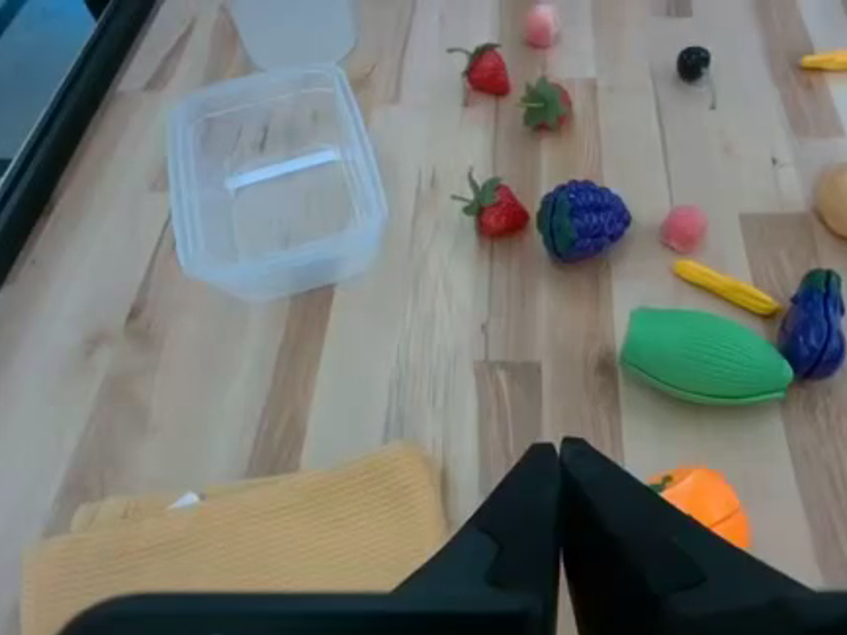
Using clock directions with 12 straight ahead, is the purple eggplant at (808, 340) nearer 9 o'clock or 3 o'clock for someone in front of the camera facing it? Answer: 9 o'clock
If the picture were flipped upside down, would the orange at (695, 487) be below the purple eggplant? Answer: no
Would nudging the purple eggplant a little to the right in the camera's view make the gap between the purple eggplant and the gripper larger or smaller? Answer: larger
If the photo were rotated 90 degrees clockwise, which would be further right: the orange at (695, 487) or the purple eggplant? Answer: the purple eggplant
